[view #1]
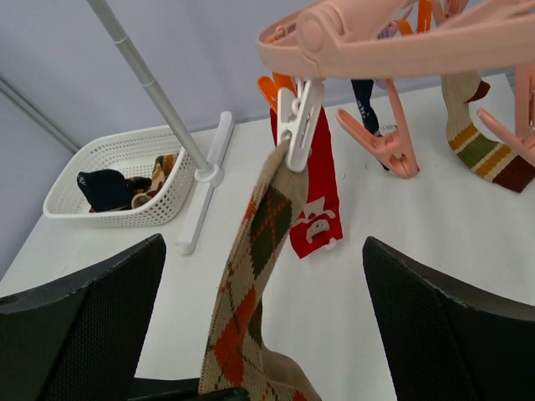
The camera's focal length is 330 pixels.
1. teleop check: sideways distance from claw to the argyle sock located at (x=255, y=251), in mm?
Left: 5 mm
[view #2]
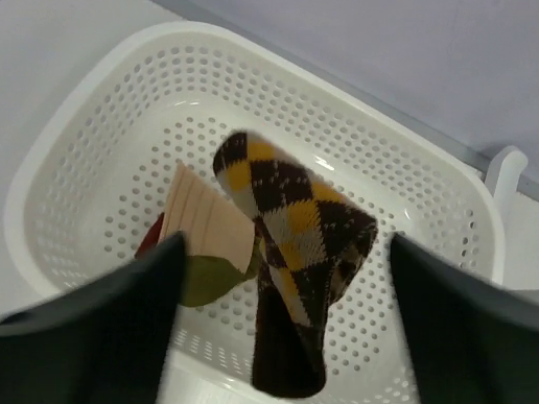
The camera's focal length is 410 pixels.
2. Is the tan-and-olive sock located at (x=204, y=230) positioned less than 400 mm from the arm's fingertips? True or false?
True
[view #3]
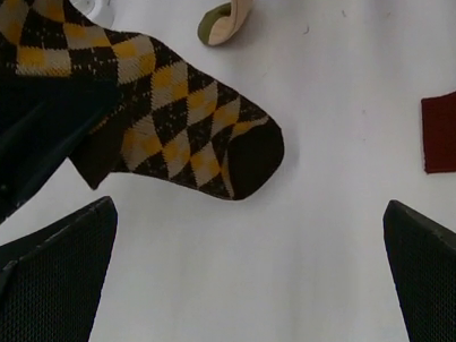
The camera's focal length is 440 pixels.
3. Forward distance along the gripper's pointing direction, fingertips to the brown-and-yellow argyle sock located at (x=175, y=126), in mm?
About 108 mm
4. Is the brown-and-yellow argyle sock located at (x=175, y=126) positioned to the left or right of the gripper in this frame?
Left
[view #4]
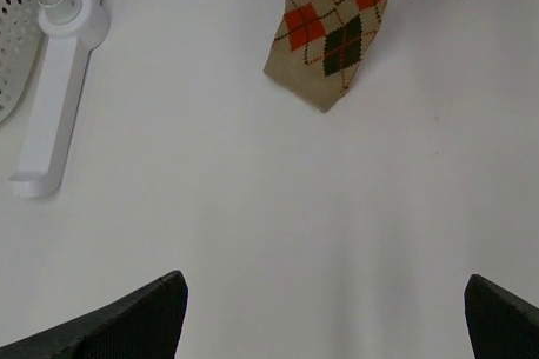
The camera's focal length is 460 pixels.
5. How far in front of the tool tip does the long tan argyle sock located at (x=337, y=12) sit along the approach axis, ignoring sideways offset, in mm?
About 255 mm
